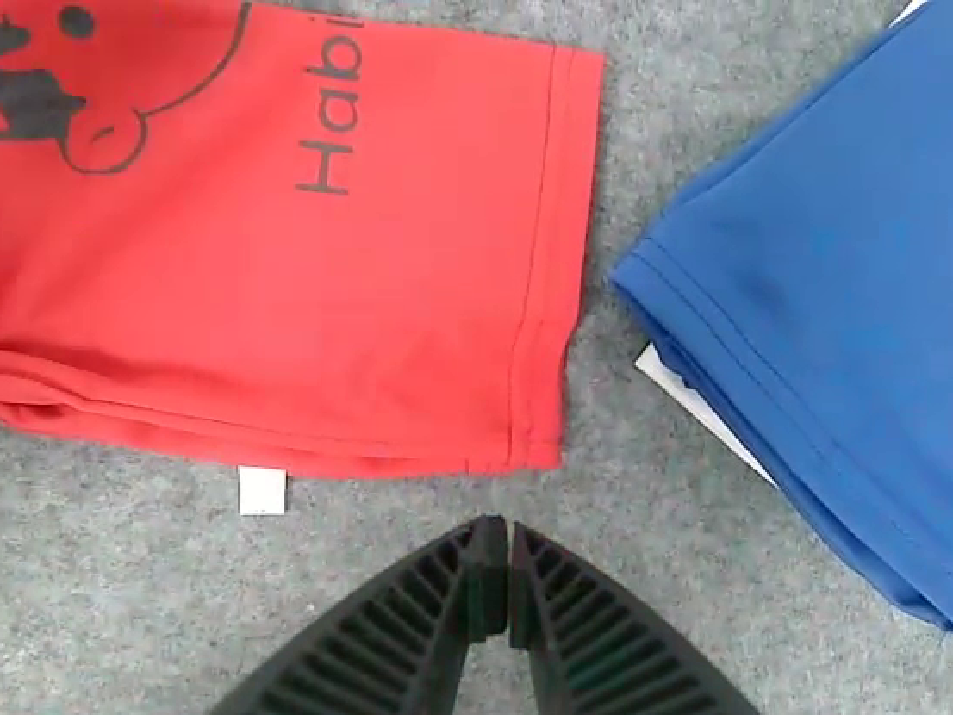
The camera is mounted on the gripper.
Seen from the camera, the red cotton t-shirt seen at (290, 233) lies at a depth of 25 centimeters.
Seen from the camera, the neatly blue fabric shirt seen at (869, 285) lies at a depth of 24 centimeters.
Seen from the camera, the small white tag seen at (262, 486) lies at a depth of 25 centimeters.
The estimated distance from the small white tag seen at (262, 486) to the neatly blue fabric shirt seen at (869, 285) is 20 centimeters.
